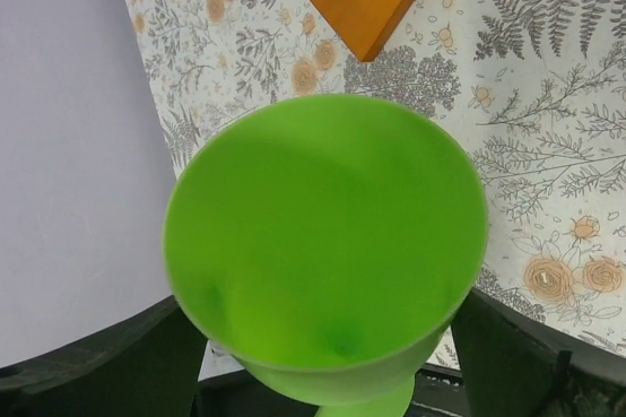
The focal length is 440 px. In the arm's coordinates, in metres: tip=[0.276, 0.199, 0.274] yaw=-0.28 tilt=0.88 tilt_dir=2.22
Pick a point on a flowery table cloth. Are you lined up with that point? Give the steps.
Flowery table cloth: pixel (549, 63)
Going straight down, the gripper lands at: (387, 261)
Error right in the image ~ -0.035 m, after correcting for the viewing angle (in raw pixels, the point is right of the landing spot)
Error up in the image ~ 0.067 m
Image right, in the arm's axes = (cos(yaw), sin(yaw)) = (cos(-0.28), sin(-0.28)) = (0.961, -0.276)
Image up, in the arm's axes = (-sin(yaw), cos(yaw)) = (0.276, 0.961)
Move = error right * image right + error up * image up = -0.035 * (0.961, -0.276) + 0.067 * (0.276, 0.961) = (-0.015, 0.074) m
Target = tip + move = (0.276, 0.199) + (-0.015, 0.074) = (0.261, 0.273) m
Length of the move = sqrt((-0.015)**2 + 0.074**2) = 0.076 m
Lined up (within 0.02 m)? 0.076 >= 0.02, so no
